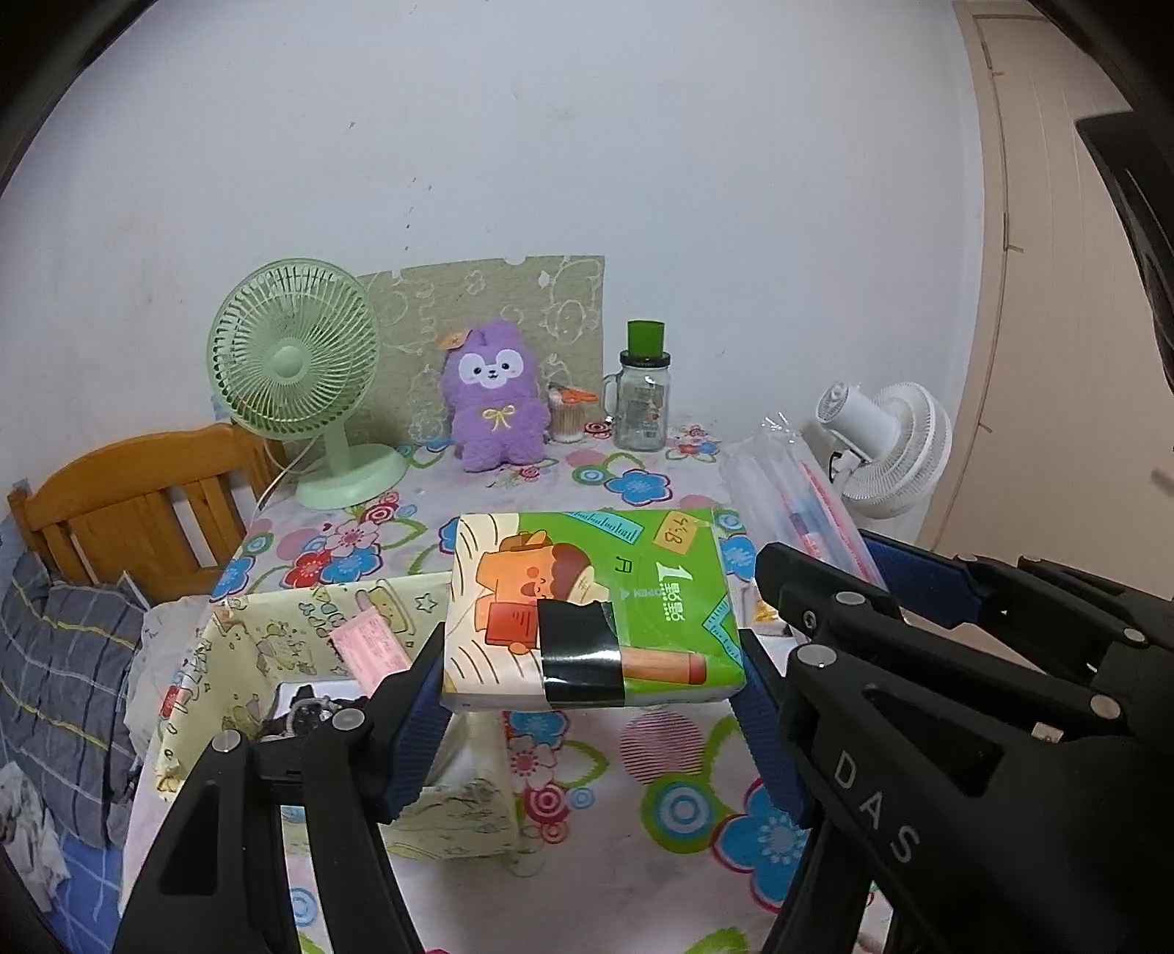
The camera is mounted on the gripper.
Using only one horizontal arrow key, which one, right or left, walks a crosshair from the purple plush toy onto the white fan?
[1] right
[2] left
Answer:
[1]
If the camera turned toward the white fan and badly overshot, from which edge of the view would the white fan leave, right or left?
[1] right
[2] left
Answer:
[2]
